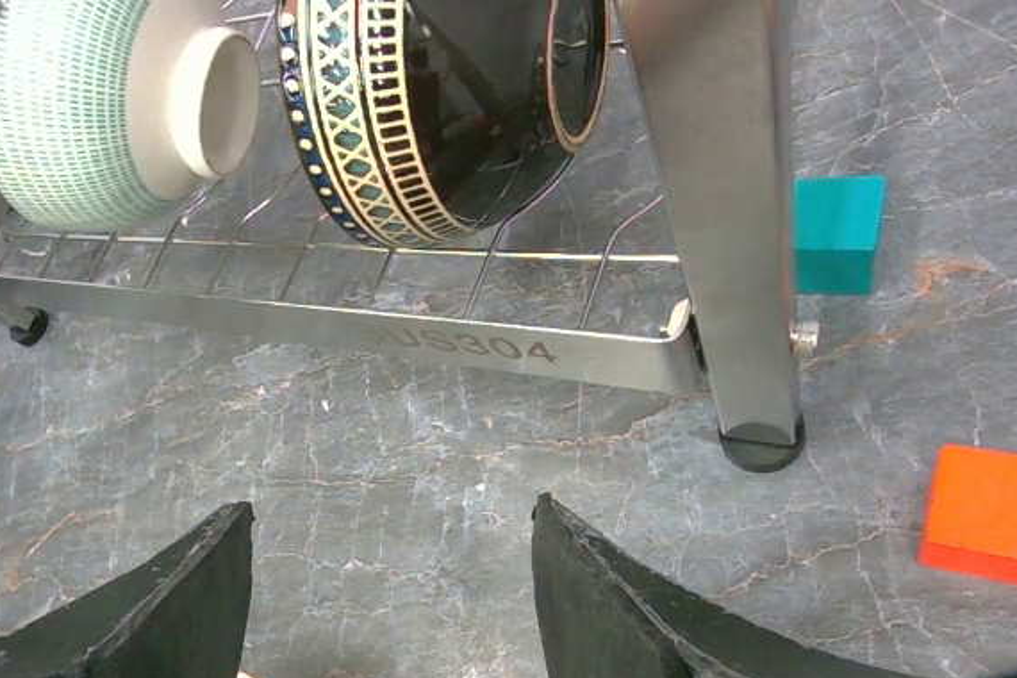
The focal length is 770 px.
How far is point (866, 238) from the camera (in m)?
0.212
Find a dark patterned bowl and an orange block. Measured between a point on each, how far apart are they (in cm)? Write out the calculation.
Dark patterned bowl: at (443, 90), depth ≈ 18.9 cm
Orange block: at (1000, 491), depth ≈ 17.7 cm
Difference in the image plane ≈ 16.1 cm
Depth difference = 18.9 − 17.7 = 1.2 cm
Straight-line distance = √(difference in the image plane² + depth difference²) = √(16.1² + 1.2²) = 16.1 cm
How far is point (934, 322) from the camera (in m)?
0.219
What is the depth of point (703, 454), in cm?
23.6
